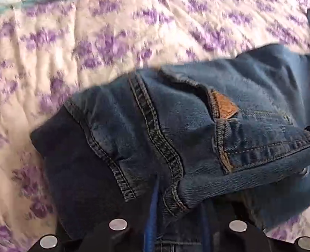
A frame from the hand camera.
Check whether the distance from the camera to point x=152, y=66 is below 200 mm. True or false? False
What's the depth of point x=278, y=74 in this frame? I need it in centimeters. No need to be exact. About 21 cm.
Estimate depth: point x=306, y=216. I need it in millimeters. It's 162 mm away.
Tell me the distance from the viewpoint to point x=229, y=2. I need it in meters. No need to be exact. It's 0.37 m away.
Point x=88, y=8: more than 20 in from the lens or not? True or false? False
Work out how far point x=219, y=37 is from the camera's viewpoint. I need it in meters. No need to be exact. 0.30 m from the camera.
